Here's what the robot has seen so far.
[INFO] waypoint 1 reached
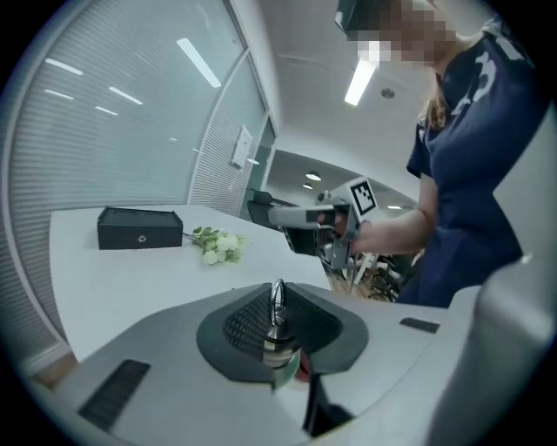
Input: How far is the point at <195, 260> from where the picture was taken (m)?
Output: The camera depth at the point at <195, 260> is 0.326 m.
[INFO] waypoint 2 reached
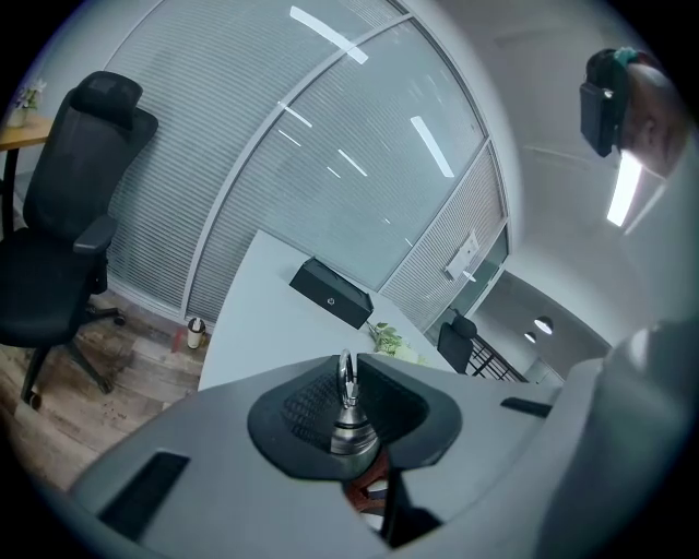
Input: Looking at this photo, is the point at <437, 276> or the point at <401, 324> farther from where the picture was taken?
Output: Comparing the point at <437, 276> with the point at <401, 324>, the object at greater depth is the point at <437, 276>.
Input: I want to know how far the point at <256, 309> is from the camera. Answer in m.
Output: The camera depth at the point at <256, 309> is 0.287 m.
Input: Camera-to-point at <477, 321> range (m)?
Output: The range from the camera to the point at <477, 321> is 2.438 m.
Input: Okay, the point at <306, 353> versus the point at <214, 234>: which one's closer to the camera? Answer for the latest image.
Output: Looking at the point at <306, 353> and the point at <214, 234>, what sits nearer the lens is the point at <306, 353>.
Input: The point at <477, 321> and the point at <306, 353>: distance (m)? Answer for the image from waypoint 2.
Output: Between the point at <477, 321> and the point at <306, 353>, the distance is 3.285 m.
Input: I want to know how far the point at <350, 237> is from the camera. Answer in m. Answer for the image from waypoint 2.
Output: Relative to the camera, the point at <350, 237> sits at a depth of 0.898 m.
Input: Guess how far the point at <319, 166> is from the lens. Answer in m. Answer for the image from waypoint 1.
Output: The estimated depth of the point at <319, 166> from the camera is 2.993 m.
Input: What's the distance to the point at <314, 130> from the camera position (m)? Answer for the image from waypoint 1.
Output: The camera is separated from the point at <314, 130> by 2.583 m.
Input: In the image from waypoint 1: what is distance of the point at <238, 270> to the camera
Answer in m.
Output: The point at <238, 270> appears at a camera distance of 0.355 m.
